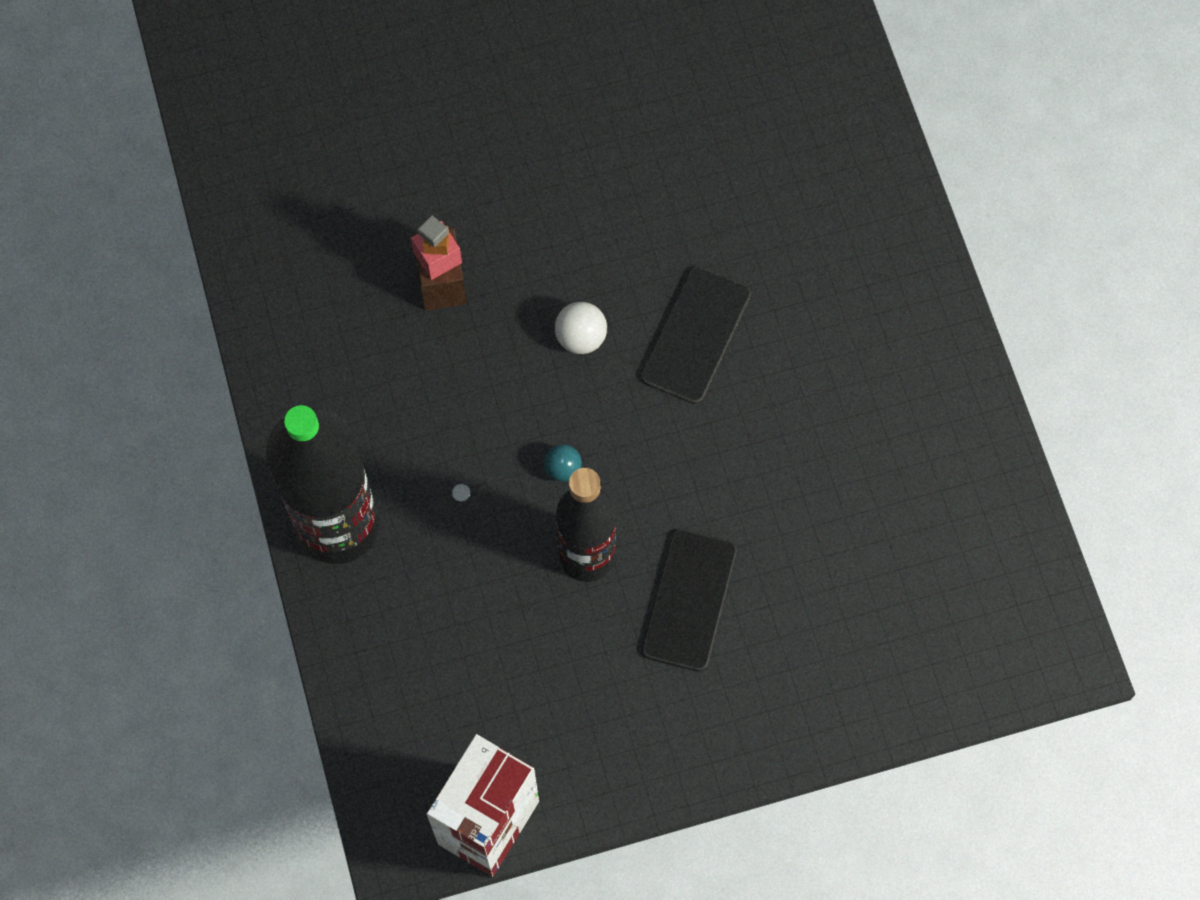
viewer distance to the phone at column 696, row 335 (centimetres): 253
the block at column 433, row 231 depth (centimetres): 243
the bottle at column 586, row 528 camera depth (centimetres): 230
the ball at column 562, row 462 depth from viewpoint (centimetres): 245
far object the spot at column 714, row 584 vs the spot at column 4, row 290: spot at column 4, row 290
